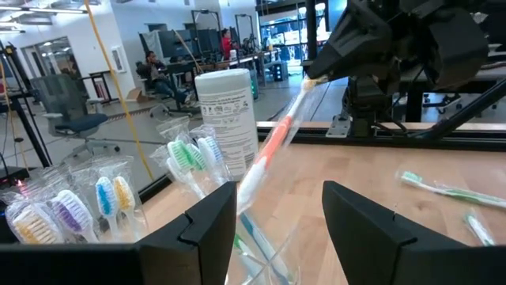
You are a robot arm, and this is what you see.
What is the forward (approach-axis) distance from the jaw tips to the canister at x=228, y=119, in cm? 36 centimetres
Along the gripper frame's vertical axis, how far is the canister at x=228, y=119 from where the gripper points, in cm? 6 centimetres down
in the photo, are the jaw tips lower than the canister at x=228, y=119 yes
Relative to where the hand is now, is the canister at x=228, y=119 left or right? left
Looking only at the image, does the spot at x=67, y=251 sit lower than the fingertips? yes
